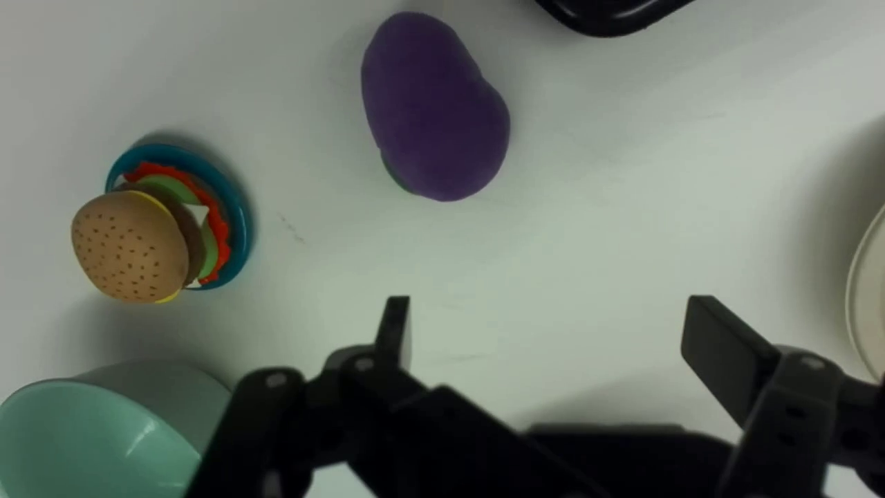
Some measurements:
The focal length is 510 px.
(1) Give the 3D coordinates of the toy burger relative to the camera origin, in m, with the axis convention x right, y up, z backward.
Solution: (-0.152, 0.010, -0.273)
(2) Tell me the x, y and z of the purple plushy as seen from the camera, in m, with x right, y up, z backward.
Solution: (-0.003, 0.060, -0.222)
